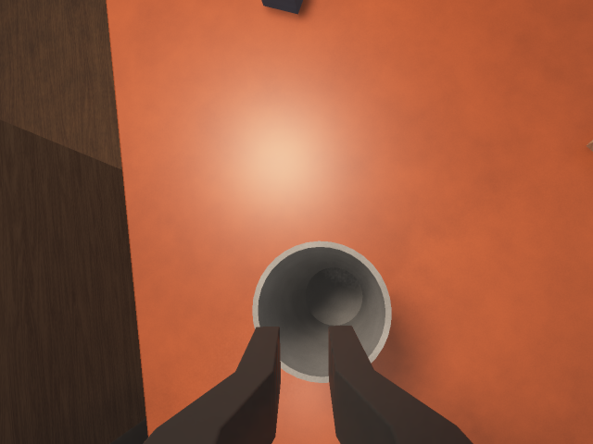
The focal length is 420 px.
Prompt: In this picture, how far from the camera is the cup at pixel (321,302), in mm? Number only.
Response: 323

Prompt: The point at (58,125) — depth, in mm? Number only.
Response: 1364

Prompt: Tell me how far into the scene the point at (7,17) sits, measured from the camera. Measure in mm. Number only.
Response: 1441

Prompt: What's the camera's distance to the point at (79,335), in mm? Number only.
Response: 778

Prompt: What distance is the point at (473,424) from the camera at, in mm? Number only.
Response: 302

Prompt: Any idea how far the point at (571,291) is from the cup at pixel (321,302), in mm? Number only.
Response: 181

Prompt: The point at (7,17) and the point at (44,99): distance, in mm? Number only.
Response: 347

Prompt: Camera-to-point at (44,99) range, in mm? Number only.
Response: 1383

